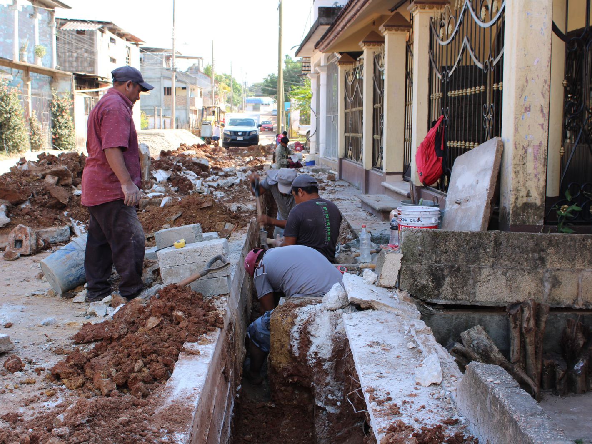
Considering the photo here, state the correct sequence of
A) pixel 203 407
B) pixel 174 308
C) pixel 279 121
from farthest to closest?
1. pixel 279 121
2. pixel 174 308
3. pixel 203 407

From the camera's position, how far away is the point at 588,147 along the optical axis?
4.68 metres

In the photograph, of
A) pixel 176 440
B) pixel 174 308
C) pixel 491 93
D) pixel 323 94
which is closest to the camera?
pixel 176 440

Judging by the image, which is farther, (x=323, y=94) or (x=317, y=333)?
(x=323, y=94)

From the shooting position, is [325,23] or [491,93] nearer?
[491,93]

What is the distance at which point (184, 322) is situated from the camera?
141 inches

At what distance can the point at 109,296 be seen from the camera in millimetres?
4454

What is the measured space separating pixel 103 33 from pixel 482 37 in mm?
30567

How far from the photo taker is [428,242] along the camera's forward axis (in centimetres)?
417

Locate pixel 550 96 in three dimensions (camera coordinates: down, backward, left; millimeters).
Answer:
(-1064, -4871, -2155)

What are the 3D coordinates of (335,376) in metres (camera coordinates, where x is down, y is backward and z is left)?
(1.07, -3.96, -0.27)

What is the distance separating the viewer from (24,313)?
4268mm

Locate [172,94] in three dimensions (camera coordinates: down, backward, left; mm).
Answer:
(-8226, -36917, 7999)

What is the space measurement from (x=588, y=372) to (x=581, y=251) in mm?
836

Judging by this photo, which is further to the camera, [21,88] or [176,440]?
[21,88]

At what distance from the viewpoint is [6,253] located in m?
6.26

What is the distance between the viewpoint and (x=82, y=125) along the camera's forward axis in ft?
85.2

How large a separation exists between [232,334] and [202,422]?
1356mm

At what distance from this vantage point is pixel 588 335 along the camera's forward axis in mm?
4124

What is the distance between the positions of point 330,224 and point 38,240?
3480 mm

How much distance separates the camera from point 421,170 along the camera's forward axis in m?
6.54

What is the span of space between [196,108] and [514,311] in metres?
53.8

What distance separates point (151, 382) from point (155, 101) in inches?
1879
